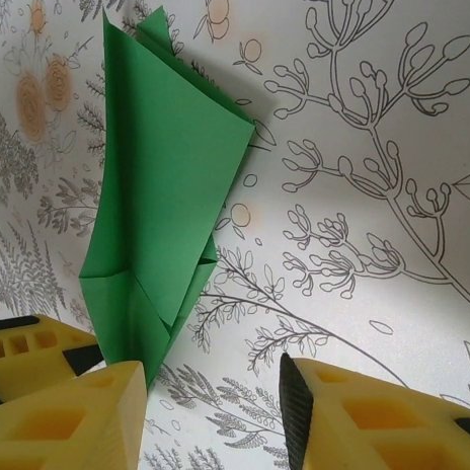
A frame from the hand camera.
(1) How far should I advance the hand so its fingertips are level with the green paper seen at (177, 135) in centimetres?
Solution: 8.2cm
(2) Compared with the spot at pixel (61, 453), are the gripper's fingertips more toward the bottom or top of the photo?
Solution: top
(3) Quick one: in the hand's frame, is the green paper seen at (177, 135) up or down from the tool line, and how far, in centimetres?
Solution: up 3.9cm
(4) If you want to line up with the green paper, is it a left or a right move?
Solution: left
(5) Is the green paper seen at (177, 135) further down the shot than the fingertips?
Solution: no
